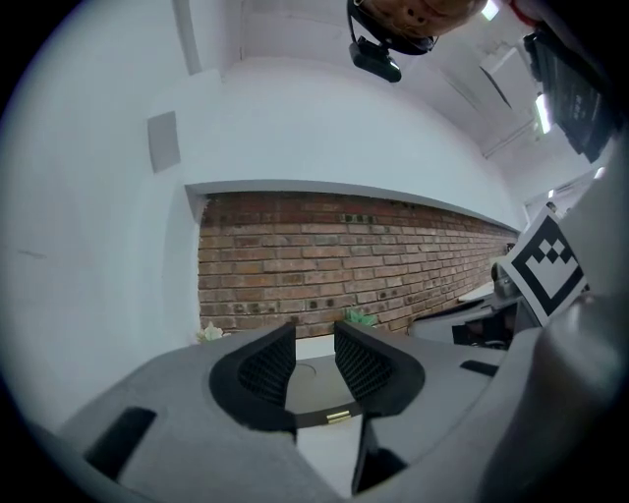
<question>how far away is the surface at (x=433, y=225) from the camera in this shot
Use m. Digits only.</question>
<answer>0.882</answer>
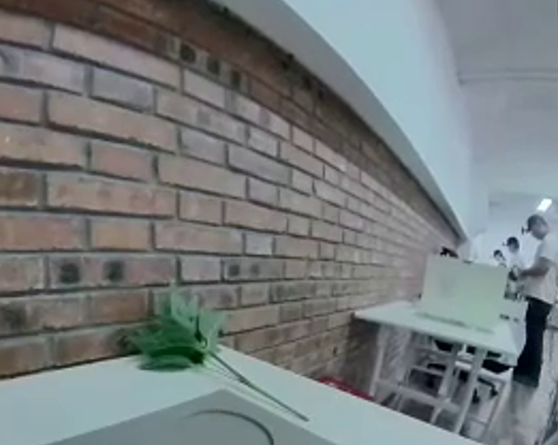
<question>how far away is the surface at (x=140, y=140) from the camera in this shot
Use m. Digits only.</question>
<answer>0.512</answer>
